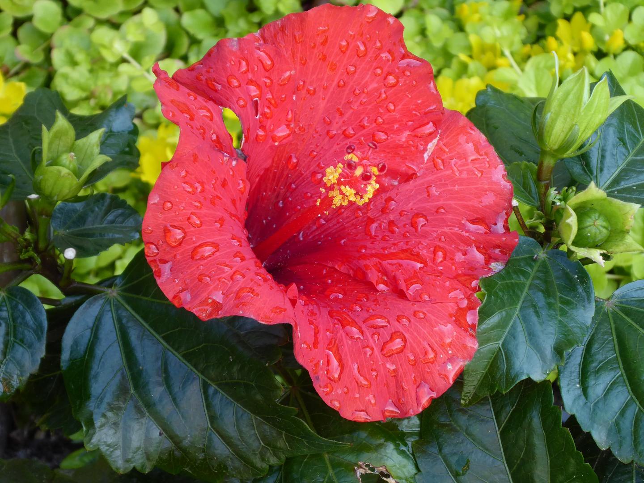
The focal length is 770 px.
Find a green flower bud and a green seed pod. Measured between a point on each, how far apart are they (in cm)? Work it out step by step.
Green flower bud: pixel (574, 112), depth ≈ 23.9 cm
Green seed pod: pixel (591, 228), depth ≈ 23.4 cm
Offset in the image plane ≈ 3.6 cm
Depth offset = 23.9 - 23.4 = 0.5 cm
Distance = √(offset in the image plane² + depth offset²) = √(3.6² + 0.5²) = 3.6 cm
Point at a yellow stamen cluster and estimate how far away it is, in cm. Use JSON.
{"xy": [346, 189], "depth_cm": 25.0}
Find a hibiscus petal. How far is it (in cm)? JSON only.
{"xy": [320, 103], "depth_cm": 24.4}
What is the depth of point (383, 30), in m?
0.24
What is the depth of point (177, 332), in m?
0.26
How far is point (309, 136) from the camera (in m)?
0.25
